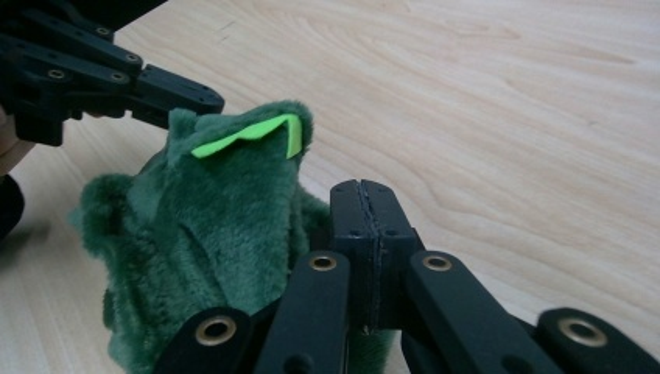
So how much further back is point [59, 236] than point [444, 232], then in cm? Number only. 5.8
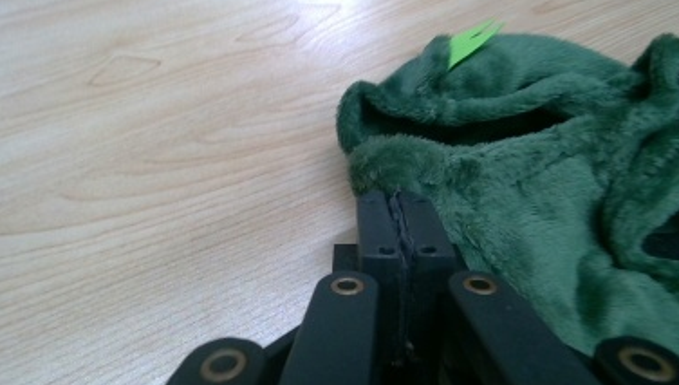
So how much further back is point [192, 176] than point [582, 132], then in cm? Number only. 3.0
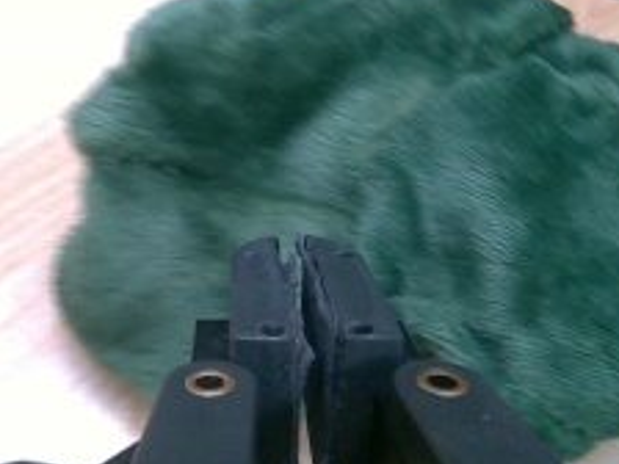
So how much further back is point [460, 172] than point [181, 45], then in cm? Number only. 3.1
